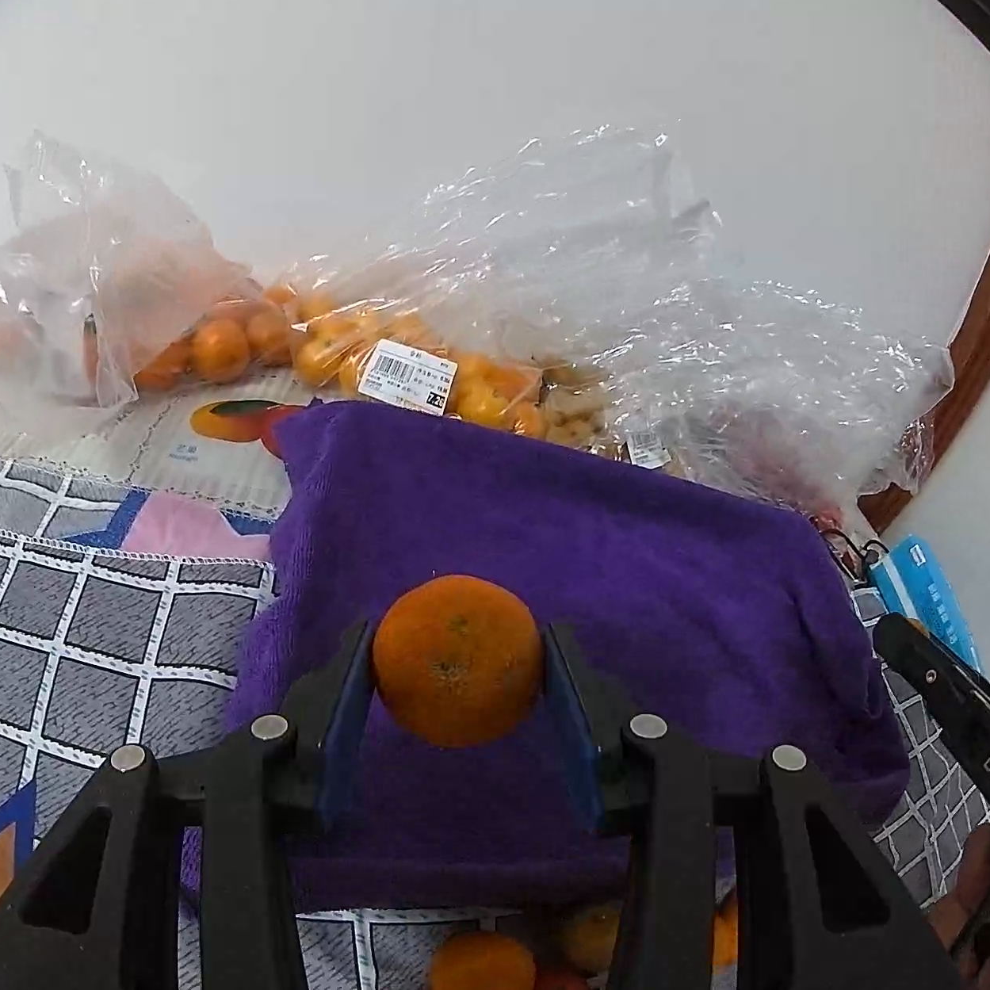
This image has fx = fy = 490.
Q1. Not the length, the width: how wide is the mandarin @ (456, 658)? Answer in a sentence.
A1. That'd be about 3.9 cm.

Q2. What is the distance between the camera and the mandarin @ (456, 658)? Tell me briefly.
A2. 10.1 cm from the camera.

